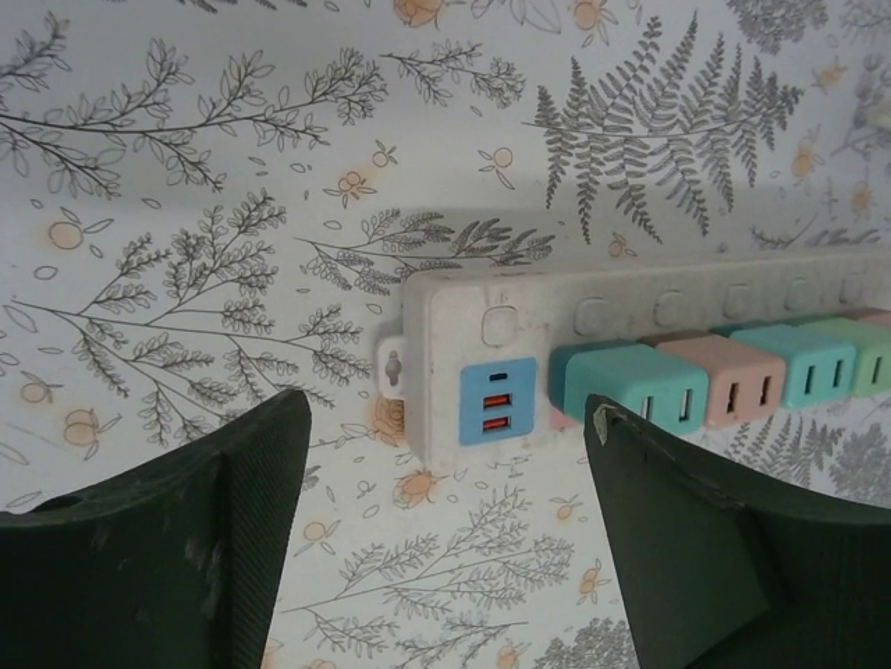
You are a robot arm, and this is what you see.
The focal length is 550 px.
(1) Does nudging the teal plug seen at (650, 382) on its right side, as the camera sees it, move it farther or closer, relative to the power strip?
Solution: closer
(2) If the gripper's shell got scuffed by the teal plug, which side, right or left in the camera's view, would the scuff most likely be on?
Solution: right
